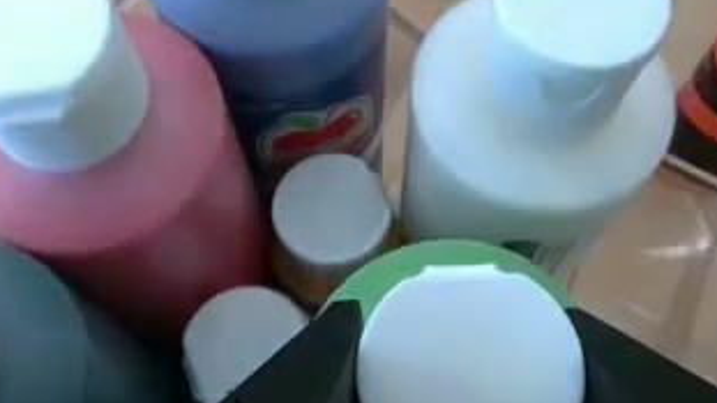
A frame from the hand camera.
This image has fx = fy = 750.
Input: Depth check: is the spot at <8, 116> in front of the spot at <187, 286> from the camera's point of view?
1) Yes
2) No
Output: 1
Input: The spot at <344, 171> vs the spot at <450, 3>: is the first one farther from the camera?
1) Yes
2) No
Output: 2
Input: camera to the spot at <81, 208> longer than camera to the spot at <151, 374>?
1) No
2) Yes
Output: 1
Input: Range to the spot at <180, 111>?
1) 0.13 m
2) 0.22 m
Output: 1
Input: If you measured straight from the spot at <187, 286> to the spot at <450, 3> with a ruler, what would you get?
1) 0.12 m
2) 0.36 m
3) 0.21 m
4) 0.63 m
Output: 3
